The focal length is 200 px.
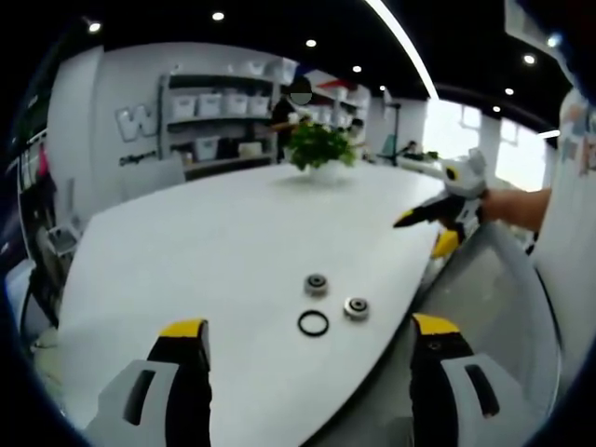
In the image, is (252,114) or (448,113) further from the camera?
(448,113)

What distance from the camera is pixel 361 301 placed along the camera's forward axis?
0.939 feet

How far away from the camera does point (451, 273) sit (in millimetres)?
282

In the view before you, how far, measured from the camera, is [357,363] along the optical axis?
21.1cm

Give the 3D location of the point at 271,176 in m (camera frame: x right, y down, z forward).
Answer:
(-0.188, -0.294, 1.083)

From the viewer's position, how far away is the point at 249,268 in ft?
1.25

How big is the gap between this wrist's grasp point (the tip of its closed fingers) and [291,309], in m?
0.20

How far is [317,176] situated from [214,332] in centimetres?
85.4

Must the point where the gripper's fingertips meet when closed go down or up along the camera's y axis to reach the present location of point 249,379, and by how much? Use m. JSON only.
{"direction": "down", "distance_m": 0.128}

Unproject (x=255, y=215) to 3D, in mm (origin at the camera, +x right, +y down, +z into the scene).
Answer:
(-154, -40, 608)

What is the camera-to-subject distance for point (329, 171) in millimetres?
940

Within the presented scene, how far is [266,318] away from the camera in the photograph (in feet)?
0.91

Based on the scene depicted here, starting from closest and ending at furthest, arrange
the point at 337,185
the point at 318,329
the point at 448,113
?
the point at 318,329 → the point at 337,185 → the point at 448,113

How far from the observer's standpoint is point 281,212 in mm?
633

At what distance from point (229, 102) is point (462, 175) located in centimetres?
234.2

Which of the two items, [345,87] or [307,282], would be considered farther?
[345,87]

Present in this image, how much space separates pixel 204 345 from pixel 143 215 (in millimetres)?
791

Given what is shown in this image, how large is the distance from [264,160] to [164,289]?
285.7cm

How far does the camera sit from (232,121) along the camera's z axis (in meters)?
2.30

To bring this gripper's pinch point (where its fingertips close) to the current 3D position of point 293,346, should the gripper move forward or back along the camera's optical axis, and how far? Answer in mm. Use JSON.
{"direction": "forward", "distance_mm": 120}

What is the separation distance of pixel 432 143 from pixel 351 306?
201.51 inches

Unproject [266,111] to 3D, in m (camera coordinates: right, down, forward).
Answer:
(-0.489, -1.510, 2.200)

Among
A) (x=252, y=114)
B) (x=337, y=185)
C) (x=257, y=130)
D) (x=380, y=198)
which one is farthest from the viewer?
(x=257, y=130)

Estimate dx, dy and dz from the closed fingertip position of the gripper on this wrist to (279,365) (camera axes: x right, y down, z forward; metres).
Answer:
(-0.035, 0.117, 0.093)

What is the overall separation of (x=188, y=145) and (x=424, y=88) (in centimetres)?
534.3

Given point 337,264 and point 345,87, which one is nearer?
point 337,264

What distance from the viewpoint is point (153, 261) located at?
1.203 ft
